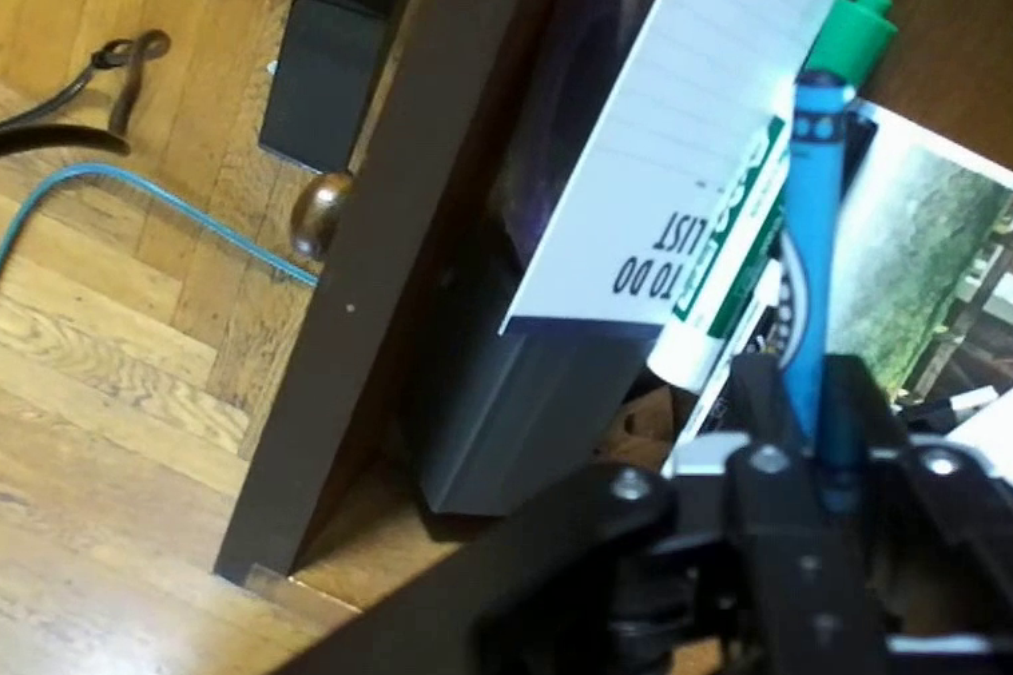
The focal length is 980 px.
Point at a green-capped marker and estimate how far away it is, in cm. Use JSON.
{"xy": [854, 40], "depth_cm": 25.6}
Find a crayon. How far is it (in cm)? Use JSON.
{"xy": [814, 221], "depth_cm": 15.3}
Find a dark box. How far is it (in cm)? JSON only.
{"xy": [540, 419], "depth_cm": 28.8}
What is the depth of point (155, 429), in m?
1.006
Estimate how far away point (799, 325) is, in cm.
15.9
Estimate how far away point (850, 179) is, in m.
0.274
